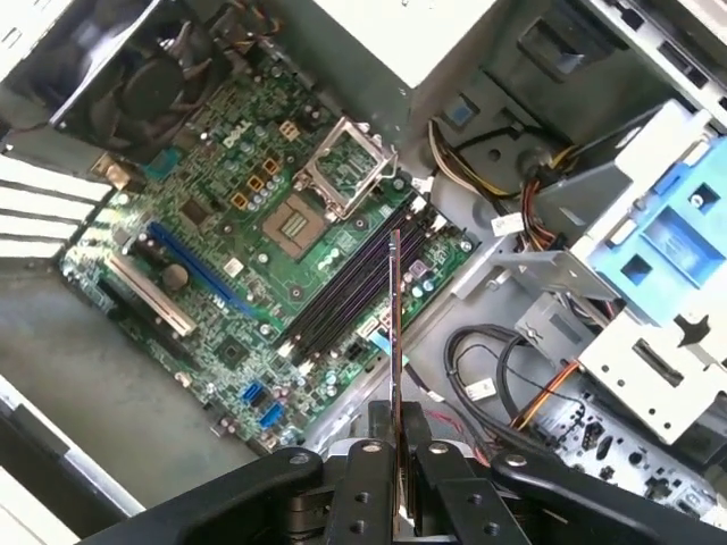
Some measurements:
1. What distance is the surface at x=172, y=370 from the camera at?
36.5 centimeters.
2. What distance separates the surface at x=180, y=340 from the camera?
36.4 centimeters.
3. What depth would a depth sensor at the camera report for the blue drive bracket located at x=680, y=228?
20.3 centimeters.
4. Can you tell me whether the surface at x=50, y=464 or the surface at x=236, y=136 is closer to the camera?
The surface at x=50, y=464.
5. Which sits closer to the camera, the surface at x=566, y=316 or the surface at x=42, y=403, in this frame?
The surface at x=42, y=403.
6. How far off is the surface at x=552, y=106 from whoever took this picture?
32.5 centimeters.
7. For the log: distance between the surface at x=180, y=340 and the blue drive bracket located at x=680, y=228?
34.3 centimeters.
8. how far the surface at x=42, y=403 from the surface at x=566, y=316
33.2 centimeters.
